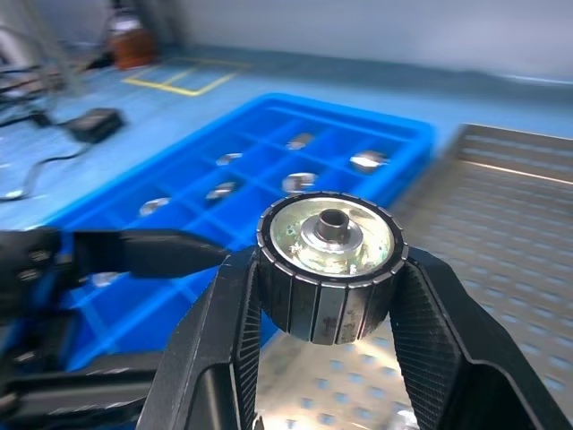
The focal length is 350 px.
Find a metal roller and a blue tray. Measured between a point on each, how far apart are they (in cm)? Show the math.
Metal roller: at (326, 264), depth ≈ 7.9 cm
Blue tray: at (268, 116), depth ≈ 46.5 cm
Offset across the image ≈ 14.4 cm
Depth offset = 46.5 − 7.9 = 38.6 cm
Straight-line distance = √(offset across the image² + depth offset²) = √(14.4² + 38.6²) = 41.2 cm
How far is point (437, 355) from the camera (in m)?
0.065
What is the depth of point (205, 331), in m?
0.063
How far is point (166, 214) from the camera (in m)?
0.345
